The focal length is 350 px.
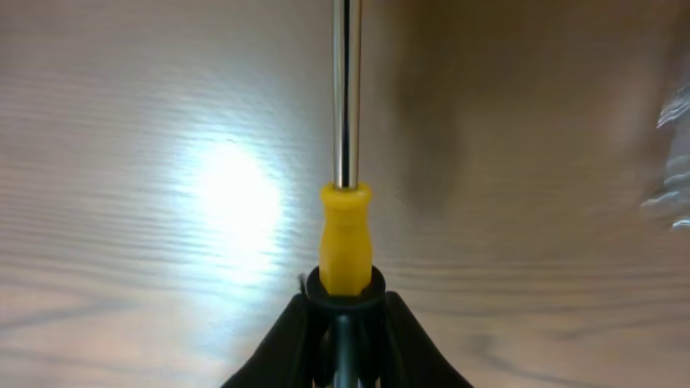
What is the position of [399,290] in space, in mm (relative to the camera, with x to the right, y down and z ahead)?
(32, 55, 196)

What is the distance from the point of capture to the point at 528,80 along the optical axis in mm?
142

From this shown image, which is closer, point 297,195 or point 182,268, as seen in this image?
point 297,195

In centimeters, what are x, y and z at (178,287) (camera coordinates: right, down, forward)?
(-9.3, 5.4, 19.8)

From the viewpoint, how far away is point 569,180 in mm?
162

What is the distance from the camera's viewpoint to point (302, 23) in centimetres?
13.4

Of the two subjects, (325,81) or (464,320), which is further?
(464,320)

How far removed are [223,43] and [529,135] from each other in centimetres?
13.4

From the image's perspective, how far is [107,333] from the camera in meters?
0.217

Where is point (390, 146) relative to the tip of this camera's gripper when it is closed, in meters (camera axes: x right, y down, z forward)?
(0.022, -0.056, 0.061)

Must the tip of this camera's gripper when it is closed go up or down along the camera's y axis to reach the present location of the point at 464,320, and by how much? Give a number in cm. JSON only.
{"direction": "down", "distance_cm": 4.1}

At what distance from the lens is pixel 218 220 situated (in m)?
0.177

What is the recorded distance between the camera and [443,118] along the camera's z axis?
150 millimetres

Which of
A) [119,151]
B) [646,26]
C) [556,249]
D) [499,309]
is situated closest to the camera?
[646,26]

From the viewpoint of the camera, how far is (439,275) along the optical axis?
0.624 feet

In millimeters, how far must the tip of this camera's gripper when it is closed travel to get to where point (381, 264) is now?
95

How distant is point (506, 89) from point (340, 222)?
4.24 inches

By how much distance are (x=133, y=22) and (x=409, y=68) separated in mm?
109

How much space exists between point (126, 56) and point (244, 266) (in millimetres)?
113

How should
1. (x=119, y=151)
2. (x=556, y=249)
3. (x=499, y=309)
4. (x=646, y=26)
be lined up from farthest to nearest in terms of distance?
(x=499, y=309)
(x=556, y=249)
(x=119, y=151)
(x=646, y=26)

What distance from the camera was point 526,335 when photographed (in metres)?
0.211

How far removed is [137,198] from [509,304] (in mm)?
208

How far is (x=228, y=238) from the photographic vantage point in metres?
0.182

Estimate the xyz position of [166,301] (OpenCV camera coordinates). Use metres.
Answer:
(-0.103, 0.064, 0.203)

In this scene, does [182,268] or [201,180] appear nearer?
[201,180]

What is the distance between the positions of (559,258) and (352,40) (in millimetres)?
174

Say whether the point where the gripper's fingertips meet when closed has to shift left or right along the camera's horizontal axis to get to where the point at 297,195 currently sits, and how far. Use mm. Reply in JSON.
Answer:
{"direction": "left", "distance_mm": 21}
